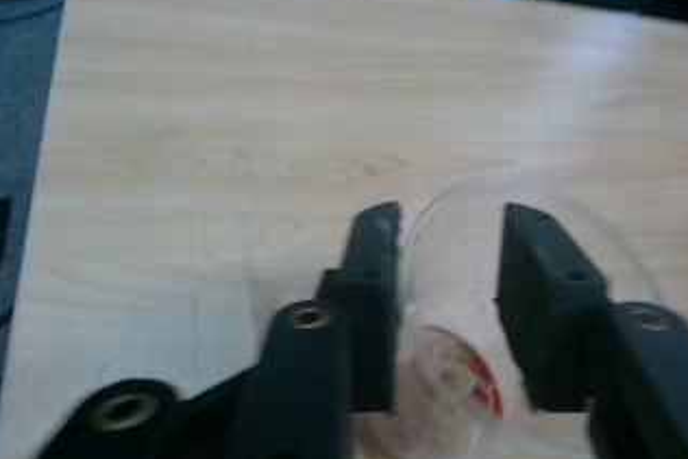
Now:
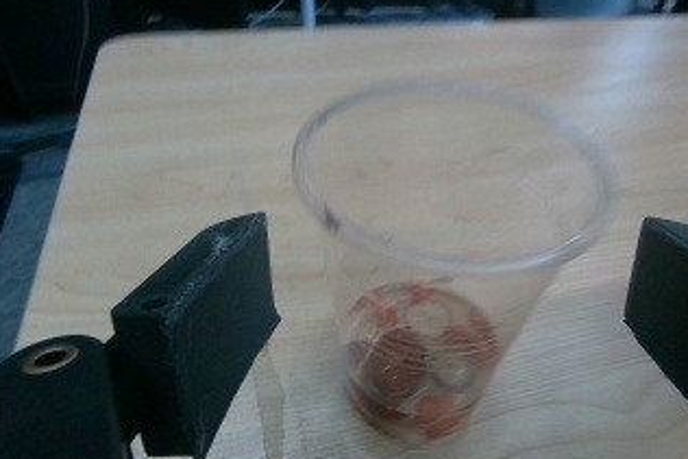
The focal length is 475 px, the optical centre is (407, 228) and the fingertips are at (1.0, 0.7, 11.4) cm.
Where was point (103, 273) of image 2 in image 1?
[102, 260]
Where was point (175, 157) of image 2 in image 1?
[174, 118]
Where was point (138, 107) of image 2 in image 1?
[129, 41]
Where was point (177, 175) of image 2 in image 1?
[177, 142]
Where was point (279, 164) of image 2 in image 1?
[288, 145]
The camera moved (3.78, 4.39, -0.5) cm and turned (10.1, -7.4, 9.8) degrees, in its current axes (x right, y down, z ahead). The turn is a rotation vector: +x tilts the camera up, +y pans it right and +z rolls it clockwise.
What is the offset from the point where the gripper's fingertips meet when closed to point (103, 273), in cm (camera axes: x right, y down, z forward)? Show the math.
Match in image 1: (102, 260)
Lens distortion: small
With the camera's turn undone = (102, 260) rotated by (-10.1, 7.4, -9.8) degrees = (190, 386)
Parallax in y = 386 - 273 = 113 px
Pixels from centre = 386 - 228 = 158 px
Depth = (focal length * move down - pixels from centre * move ahead) / parallax = (475 * 4.39 - 158 * (-0.5)) / 113 = (2085.25 - (-79)) / 113 = 2164.25 / 113 = 19.2 cm
Right of the camera = (x - centre x) * depth / focal length = (103 - 407) * 19.2 / 475 = -12.3 cm
Down from the camera = (y - centre y) * depth / focal length = (273 - 228) * 19.2 / 475 = 1.8 cm
From the fingertips = (right, down, depth) - fingertips = (-12.3, 1.8, 19.2) - (1.0, 0.7, 11.4) = (-13.3, 1.1, 7.8) cm
Between the fingers? no
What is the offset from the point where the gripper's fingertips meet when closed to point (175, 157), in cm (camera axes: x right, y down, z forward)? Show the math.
Match in image 1: (174, 118)
Lens distortion: small
With the camera's turn undone = (174, 118) rotated by (-10.1, 7.4, -9.8) degrees = (242, 240)
Parallax in y = 240 - 157 = 83 px
Pixels from centre = 240 - 228 = 12 px
Depth = (focal length * move down - pixels from centre * move ahead) / parallax = (475 * 4.39 - 12 * (-0.5)) / 83 = (2085.25 - (-6)) / 83 = 2091.25 / 83 = 25.2 cm
Right of the camera = (x - centre x) * depth / focal length = (175 - 407) * 25.2 / 475 = -12.3 cm
Down from the camera = (y - centre y) * depth / focal length = (157 - 228) * 25.2 / 475 = -3.8 cm
From the fingertips = (right, down, depth) - fingertips = (-12.3, -3.8, 25.2) - (1.0, 0.7, 11.4) = (-13.3, -4.5, 13.8) cm
Between the fingers? no
